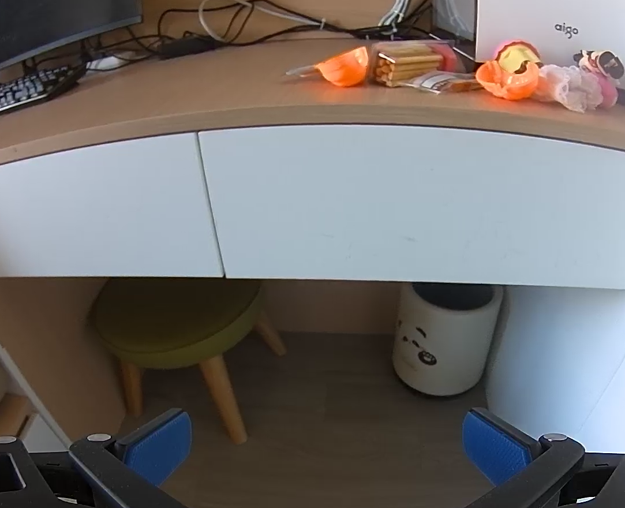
The estimated depth of the surface at (481, 346) from the camera is 117.5 cm.
The surface at (544, 183) is at a depth of 46.5 cm.
The direct distance between the surface at (518, 507) and the surface at (481, 346) works out to 122.9 cm.
Out of the surface at (363, 407) and the surface at (518, 507), closest to the camera is the surface at (518, 507).
Along the optical axis, the surface at (294, 297) is offset behind the surface at (126, 149) by 100.3 cm.
From the viewpoint of this photo, the surface at (365, 448) is 121.4 cm away.
As the crow flies, the surface at (294, 297) to the surface at (363, 407) is 47.1 cm.
